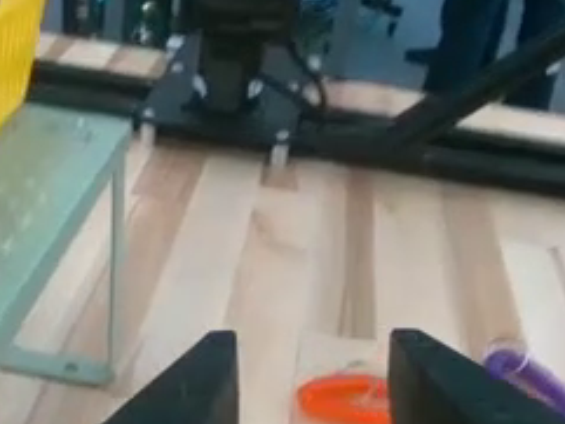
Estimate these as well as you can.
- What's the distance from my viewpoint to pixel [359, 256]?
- 0.522 m or so.
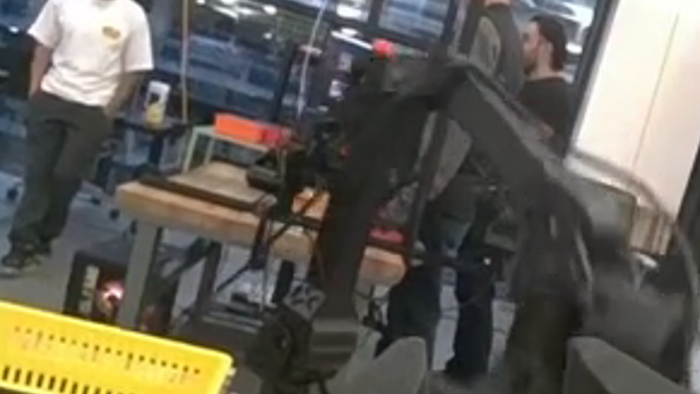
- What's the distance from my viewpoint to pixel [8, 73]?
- 4.040 m or so.
